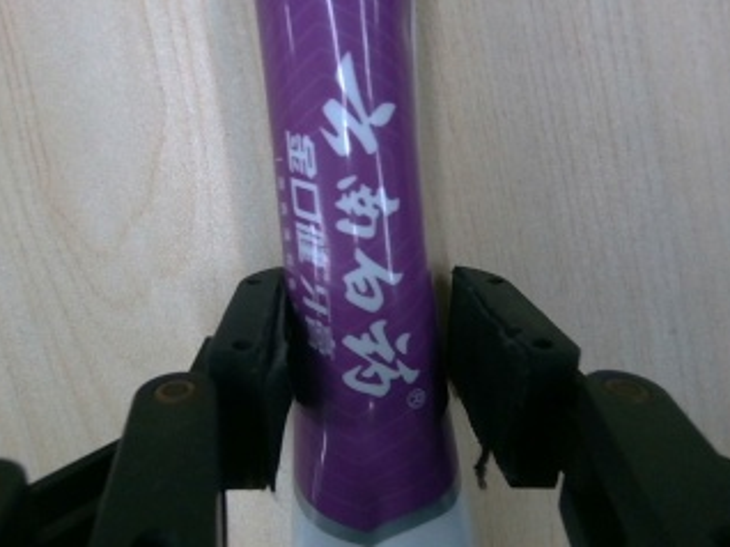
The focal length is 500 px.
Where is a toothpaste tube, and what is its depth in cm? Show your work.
Pixel: (375, 465)
Edge pixels: (288, 275), (425, 266)
Size in the image = √((425 − 288)² + (275 − 266)²) = 137 px
Real size ≈ 2.3 cm
Distance from the camera = focal length × real size / size in the image = 500 × 2.3 / 137 = 8.4 cm
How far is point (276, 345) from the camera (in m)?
0.08
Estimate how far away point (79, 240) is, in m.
0.11
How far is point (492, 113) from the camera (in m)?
0.11
